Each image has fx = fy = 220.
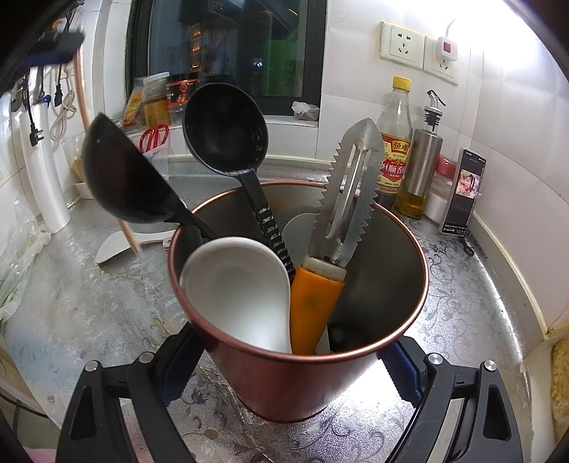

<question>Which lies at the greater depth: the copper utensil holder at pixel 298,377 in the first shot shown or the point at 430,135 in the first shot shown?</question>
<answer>the point at 430,135 in the first shot shown</answer>
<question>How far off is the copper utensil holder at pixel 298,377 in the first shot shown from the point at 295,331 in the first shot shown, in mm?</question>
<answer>50 millimetres</answer>
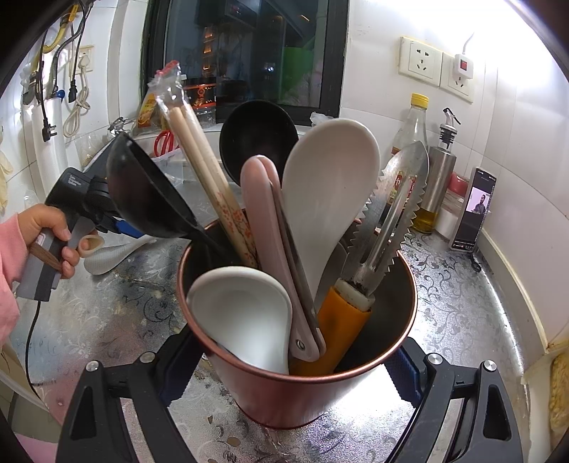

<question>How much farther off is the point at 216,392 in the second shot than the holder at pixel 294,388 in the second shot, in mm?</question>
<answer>98 millimetres</answer>
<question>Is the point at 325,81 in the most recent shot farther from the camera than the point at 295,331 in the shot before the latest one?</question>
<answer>yes</answer>
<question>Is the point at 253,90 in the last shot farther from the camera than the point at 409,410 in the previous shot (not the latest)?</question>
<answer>yes</answer>
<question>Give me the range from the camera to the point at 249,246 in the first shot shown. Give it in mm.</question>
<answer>73 millimetres</answer>
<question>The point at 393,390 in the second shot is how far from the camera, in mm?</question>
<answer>158 millimetres</answer>
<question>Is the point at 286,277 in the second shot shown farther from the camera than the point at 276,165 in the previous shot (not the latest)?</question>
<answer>no</answer>
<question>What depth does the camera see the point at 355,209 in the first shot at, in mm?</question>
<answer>97 millimetres</answer>
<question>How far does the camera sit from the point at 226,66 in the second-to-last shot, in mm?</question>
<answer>409 millimetres</answer>
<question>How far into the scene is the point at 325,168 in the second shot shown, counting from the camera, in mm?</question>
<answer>80 millimetres</answer>
